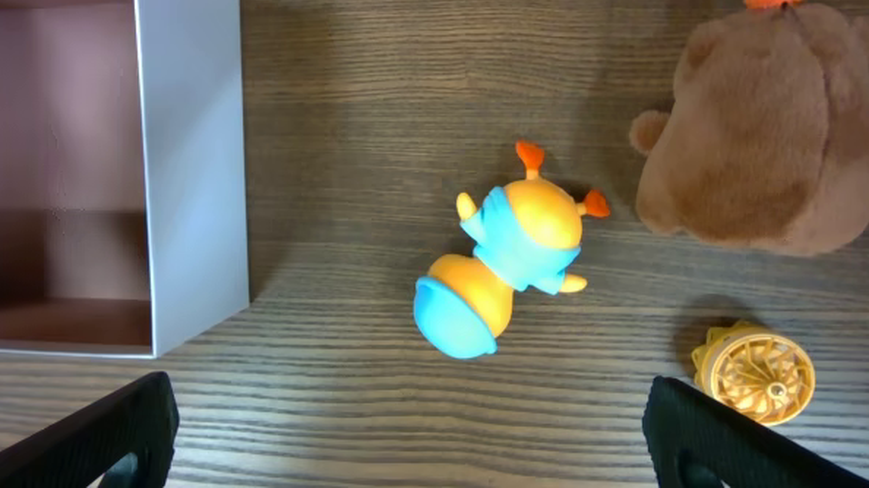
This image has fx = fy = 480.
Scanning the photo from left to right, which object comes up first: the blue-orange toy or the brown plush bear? The blue-orange toy.
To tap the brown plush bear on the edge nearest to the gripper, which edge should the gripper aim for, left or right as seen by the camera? Left.
